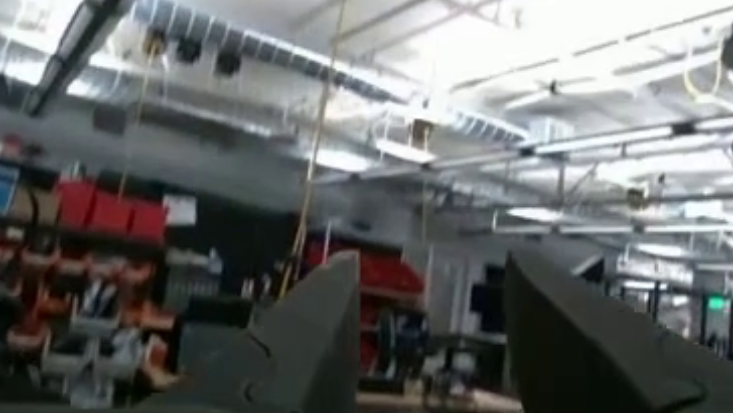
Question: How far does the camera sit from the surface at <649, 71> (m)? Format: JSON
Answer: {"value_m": 4.086}

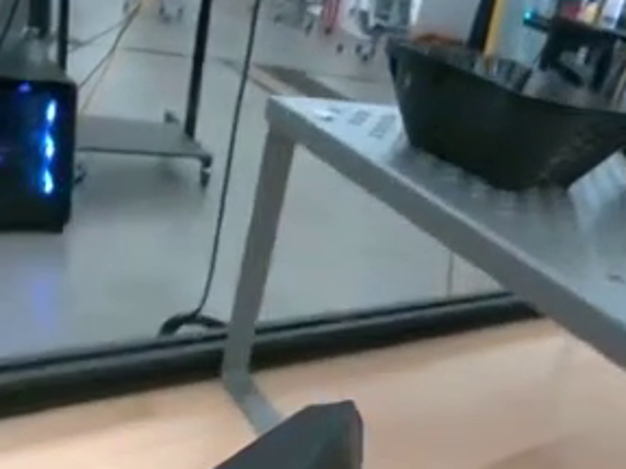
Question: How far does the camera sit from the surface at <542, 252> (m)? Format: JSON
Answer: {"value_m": 0.207}

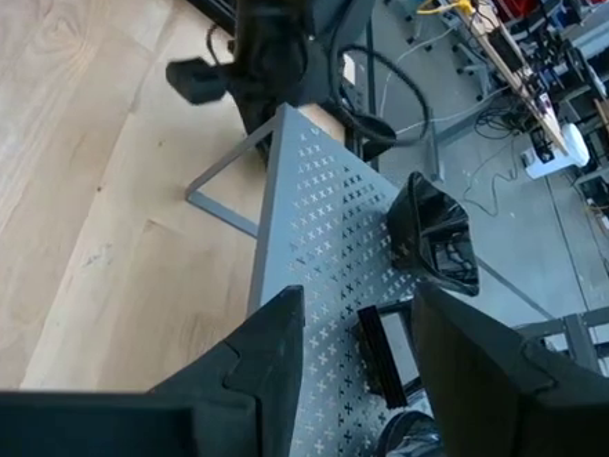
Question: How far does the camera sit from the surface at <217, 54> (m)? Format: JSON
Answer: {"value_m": 0.547}

